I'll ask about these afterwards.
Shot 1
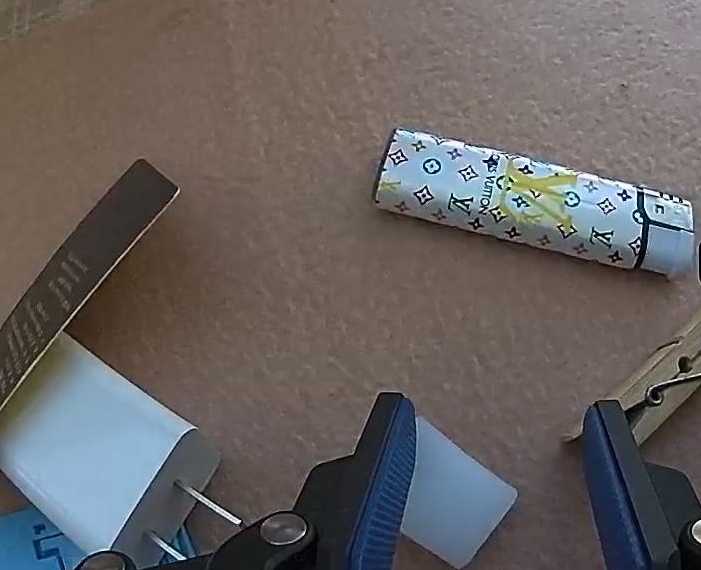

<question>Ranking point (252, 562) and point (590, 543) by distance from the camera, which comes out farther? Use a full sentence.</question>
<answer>In terms of distance to the camera, between point (252, 562) and point (590, 543) the larger belongs to point (590, 543).</answer>
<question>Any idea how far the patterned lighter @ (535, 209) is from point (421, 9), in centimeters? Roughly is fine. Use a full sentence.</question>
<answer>From the patterned lighter @ (535, 209) to point (421, 9) it is 8 cm.</answer>
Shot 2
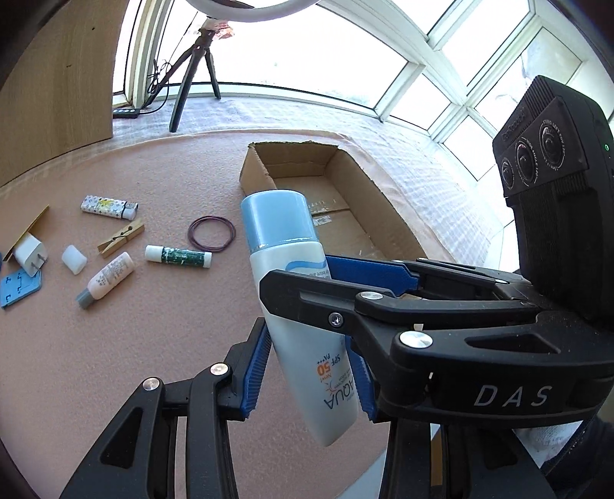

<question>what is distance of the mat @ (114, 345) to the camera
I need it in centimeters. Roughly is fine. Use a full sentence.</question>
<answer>The camera sees the mat @ (114, 345) at a depth of 14 cm.</answer>
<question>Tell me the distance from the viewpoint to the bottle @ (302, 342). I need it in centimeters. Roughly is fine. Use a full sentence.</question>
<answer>The range from the camera to the bottle @ (302, 342) is 10 cm.</answer>
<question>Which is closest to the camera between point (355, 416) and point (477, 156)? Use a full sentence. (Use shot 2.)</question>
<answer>Of point (355, 416) and point (477, 156), the shallower in depth is point (355, 416).</answer>
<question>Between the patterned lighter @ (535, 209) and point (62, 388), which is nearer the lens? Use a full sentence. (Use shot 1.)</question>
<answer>Checking point (62, 388) against the patterned lighter @ (535, 209), the one with less depth is point (62, 388).</answer>
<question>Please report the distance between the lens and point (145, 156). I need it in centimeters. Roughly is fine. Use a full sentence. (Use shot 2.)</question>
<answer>Point (145, 156) has a depth from the camera of 26 cm.</answer>
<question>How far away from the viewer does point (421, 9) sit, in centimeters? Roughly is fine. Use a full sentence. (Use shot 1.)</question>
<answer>Point (421, 9) sits 18 cm from the camera.</answer>
